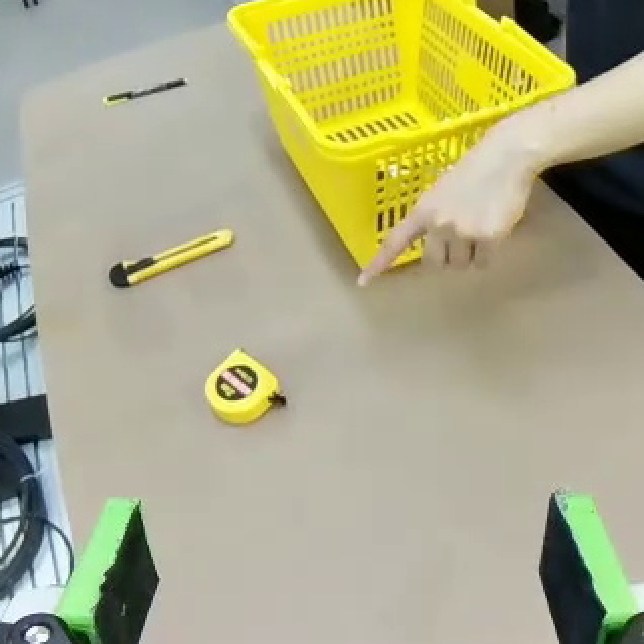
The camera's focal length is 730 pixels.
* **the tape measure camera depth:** 643 millimeters
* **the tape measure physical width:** 63 millimeters
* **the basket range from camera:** 614 millimeters
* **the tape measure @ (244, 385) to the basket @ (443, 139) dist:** 276 millimeters
